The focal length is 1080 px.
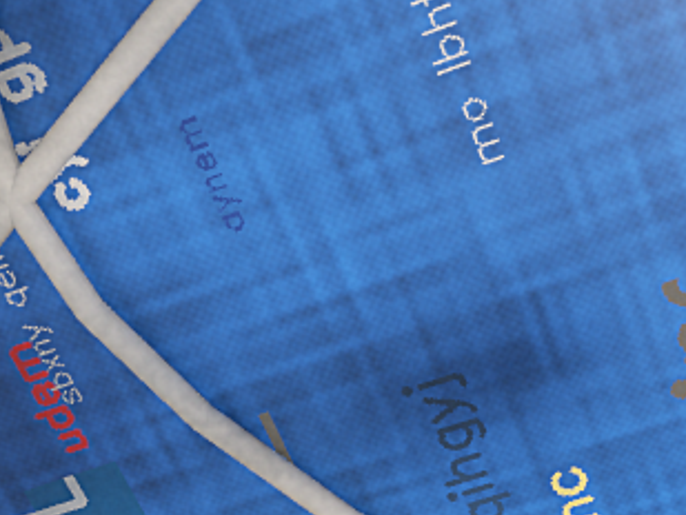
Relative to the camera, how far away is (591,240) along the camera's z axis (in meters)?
0.21

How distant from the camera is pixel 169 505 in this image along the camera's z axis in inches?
9.44

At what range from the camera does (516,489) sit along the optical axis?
0.23 meters

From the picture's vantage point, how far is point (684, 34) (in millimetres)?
193

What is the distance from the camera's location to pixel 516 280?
8.37 inches

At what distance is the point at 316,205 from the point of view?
0.697ft
